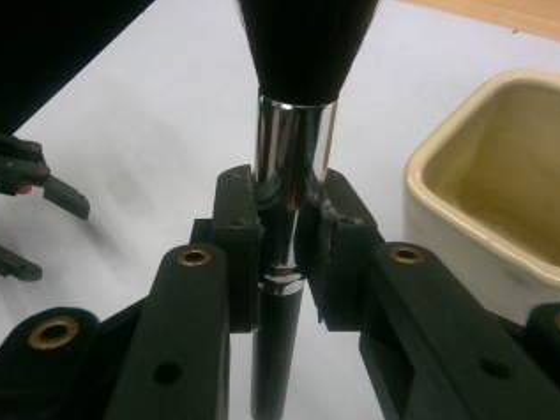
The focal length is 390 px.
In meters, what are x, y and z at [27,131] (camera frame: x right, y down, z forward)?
(-0.308, -0.096, 0.443)

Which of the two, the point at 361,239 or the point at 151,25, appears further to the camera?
the point at 151,25

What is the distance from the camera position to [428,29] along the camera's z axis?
1.120ft

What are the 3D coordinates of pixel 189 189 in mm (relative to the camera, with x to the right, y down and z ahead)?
(-81, -18, 337)

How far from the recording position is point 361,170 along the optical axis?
300 millimetres

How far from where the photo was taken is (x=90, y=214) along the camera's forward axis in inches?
14.07

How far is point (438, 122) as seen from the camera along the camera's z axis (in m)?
0.299

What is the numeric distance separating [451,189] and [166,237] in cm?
21.8

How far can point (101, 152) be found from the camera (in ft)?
1.284

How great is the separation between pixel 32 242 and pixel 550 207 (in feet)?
1.377

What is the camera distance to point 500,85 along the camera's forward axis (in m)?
0.174

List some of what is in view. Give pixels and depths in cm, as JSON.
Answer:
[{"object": "dark handle", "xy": [276, 350], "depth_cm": 11.6}]

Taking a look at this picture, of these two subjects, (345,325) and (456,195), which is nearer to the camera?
(345,325)

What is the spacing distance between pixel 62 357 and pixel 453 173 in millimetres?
214

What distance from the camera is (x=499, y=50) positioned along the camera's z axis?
0.312 m

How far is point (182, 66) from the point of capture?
0.416m

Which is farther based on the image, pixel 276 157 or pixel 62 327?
pixel 276 157
